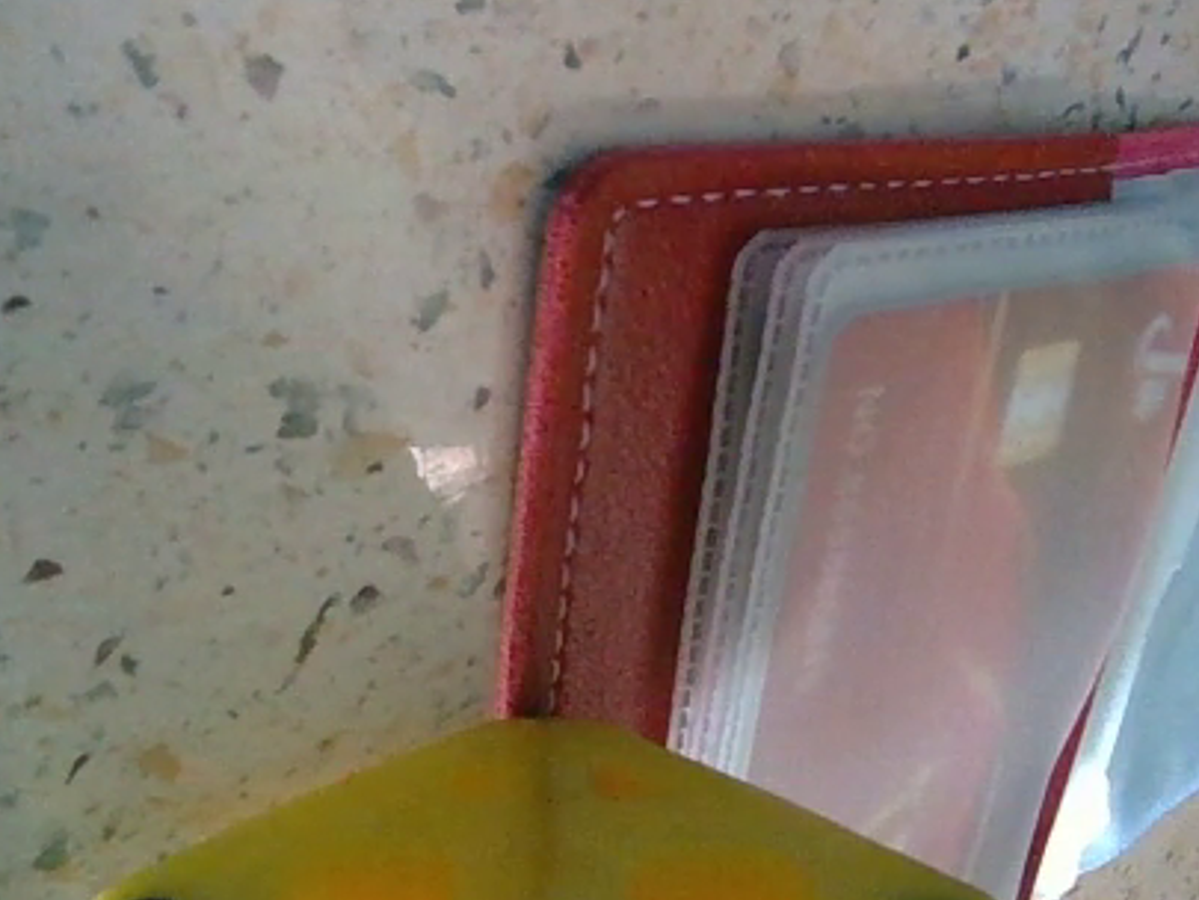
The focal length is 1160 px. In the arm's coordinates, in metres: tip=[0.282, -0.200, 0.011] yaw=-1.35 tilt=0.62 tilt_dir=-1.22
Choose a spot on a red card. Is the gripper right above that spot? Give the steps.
Red card: at (966, 510)
Where the gripper would land: (518, 758)
Gap right in the image ~ 0.039 m
Gap up in the image ~ 0.017 m
Image right, in the arm's axes = (cos(yaw), sin(yaw)) = (cos(-1.35), sin(-1.35)) = (0.219, -0.976)
Image up, in the arm's axes = (-sin(yaw), cos(yaw)) = (0.976, 0.219)
Move = gap right * image right + gap up * image up = 0.039 * (0.219, -0.976) + 0.017 * (0.976, 0.219) = (0.025, -0.034) m
Target = tip + move = (0.282, -0.200) + (0.025, -0.034) = (0.307, -0.234) m
Distance to move = sqrt(0.025**2 + (-0.034)**2) = 0.042 m
Lined up (within 0.02 m)? 0.042 >= 0.02, so no
